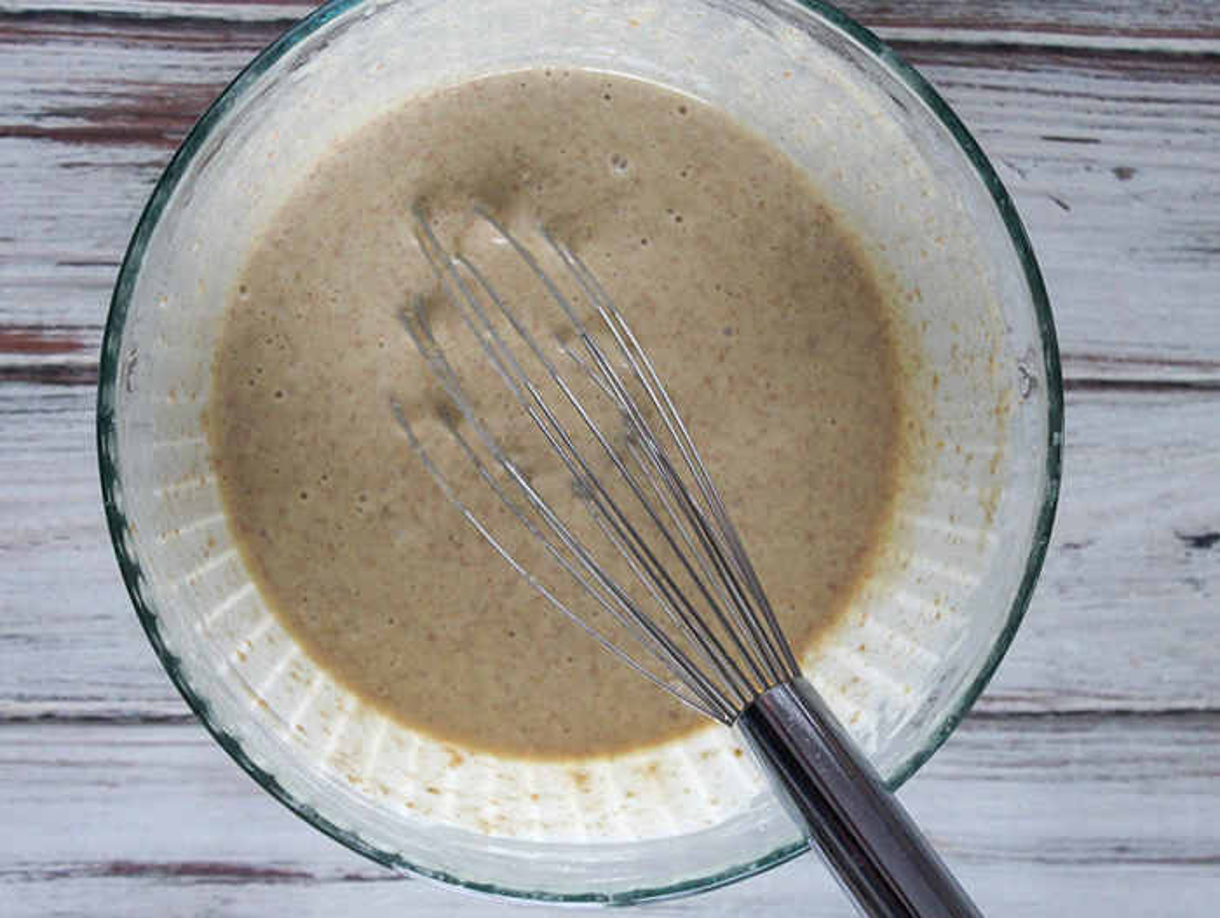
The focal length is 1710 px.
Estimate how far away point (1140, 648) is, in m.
0.43
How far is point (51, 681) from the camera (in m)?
0.42
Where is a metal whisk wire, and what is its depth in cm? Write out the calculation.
Position in the image: (656, 488)
Endpoints: (415, 209), (753, 697)
Apparent size = sqrt((753 - 415)^2 + (697 - 209)^2) = 594 px
Real size ≈ 13.6 cm
Depth = focal length * real size / apparent size = 1710 * 13.6 / 594 = 39.2 cm
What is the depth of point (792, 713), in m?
0.33
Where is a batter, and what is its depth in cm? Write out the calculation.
Position in the image: (684, 298)
Endpoints: (250, 565), (835, 220)
Apparent size = sqrt((835 - 250)^2 + (565 - 220)^2) = 679 px
Real size ≈ 15.9 cm
Depth = focal length * real size / apparent size = 1710 * 15.9 / 679 = 40.0 cm
